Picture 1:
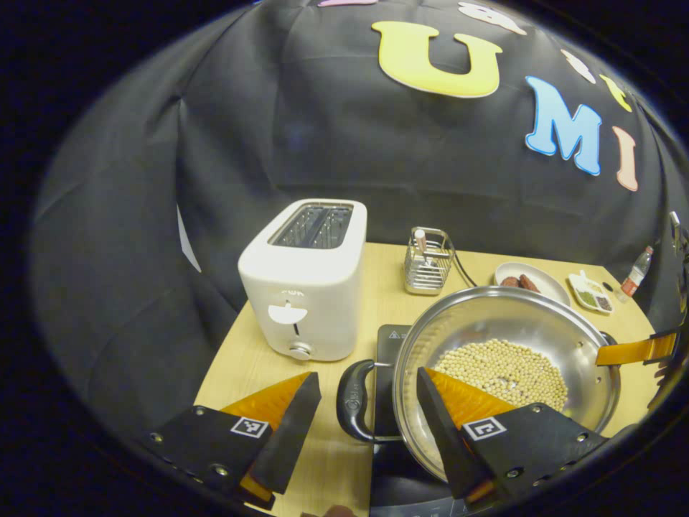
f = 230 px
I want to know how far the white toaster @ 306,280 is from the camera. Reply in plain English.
Maybe 20.1 cm.

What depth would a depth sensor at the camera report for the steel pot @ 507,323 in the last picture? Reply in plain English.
It's about 22.7 cm away.

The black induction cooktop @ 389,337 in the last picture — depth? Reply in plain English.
I'd estimate 27.3 cm.

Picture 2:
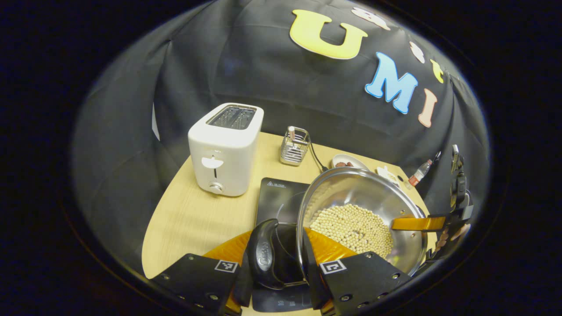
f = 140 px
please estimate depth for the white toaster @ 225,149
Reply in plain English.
Close to 22.2 cm.

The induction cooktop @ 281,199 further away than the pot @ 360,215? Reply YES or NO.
YES

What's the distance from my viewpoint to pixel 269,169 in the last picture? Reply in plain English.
44.3 cm or so.

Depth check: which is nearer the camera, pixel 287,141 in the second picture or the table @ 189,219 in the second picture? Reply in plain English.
The table @ 189,219 in the second picture sits closer.

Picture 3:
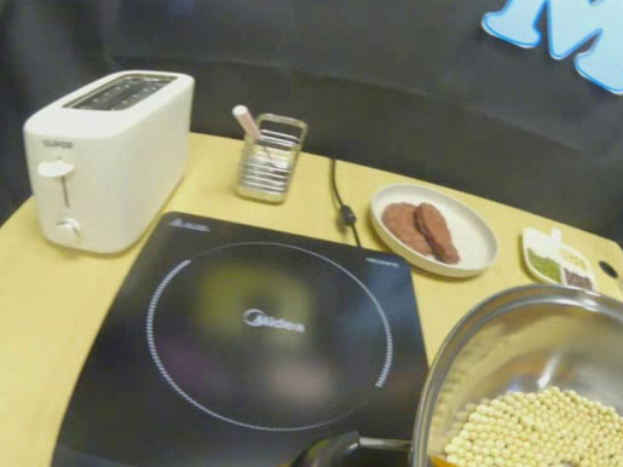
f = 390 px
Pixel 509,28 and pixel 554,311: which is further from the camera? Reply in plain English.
Looks like pixel 509,28.

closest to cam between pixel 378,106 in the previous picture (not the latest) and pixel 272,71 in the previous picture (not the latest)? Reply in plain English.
I'd say pixel 272,71 in the previous picture (not the latest).

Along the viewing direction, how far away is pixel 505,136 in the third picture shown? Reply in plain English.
About 69.5 cm.

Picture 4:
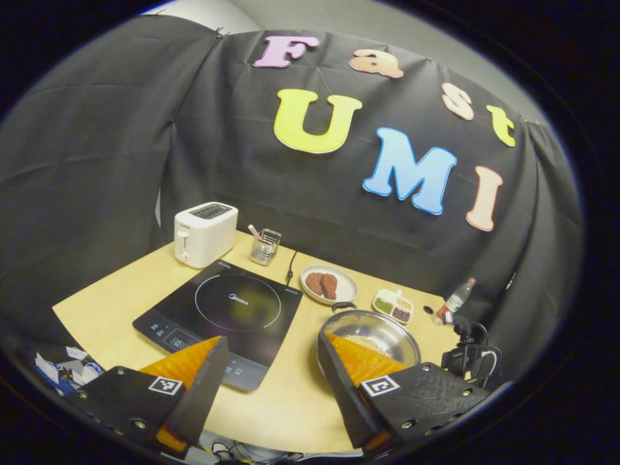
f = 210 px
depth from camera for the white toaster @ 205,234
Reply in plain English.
That's 53.6 cm.

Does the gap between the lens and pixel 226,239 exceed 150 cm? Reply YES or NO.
NO

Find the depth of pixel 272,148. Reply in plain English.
The camera is 80.1 cm from pixel 272,148.

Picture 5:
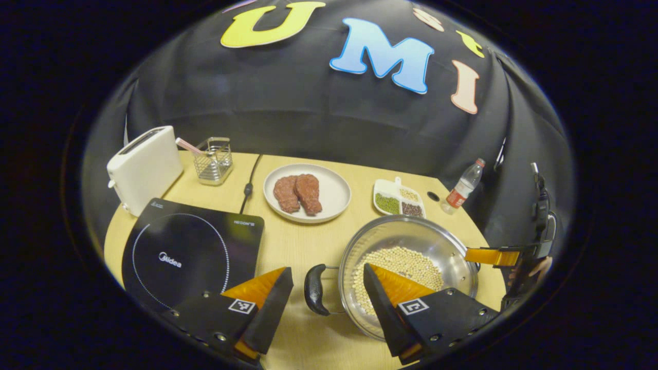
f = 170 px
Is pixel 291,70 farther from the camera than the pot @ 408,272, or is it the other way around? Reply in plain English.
I'd go with pixel 291,70.

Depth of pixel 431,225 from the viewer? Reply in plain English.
Roughly 28.0 cm.

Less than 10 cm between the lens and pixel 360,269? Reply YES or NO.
NO

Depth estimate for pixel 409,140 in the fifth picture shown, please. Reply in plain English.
About 57.7 cm.

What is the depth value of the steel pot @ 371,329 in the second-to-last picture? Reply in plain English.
It's about 49.5 cm away.

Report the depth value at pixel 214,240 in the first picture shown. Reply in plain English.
63.7 cm.

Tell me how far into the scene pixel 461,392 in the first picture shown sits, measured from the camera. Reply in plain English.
Roughly 9.6 cm from the viewpoint.

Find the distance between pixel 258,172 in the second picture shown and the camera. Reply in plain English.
Looks like 41.9 cm.

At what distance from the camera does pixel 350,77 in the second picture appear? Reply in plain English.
The depth is 45.3 cm.

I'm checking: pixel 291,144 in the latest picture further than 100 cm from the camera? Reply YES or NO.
NO

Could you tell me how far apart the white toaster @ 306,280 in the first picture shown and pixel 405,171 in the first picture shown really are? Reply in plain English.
Estimated: 43.4 cm.

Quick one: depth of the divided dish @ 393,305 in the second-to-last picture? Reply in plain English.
Looks like 66.3 cm.

